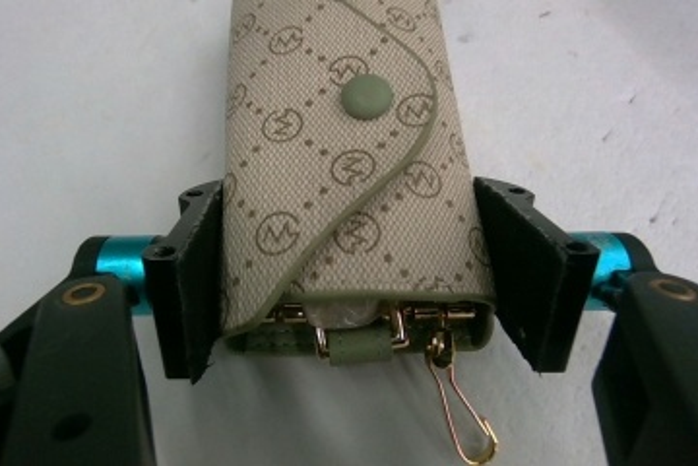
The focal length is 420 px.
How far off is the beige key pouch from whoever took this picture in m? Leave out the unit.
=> 0.082
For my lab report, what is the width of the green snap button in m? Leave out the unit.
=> 0.011
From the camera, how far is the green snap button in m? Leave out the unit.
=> 0.085
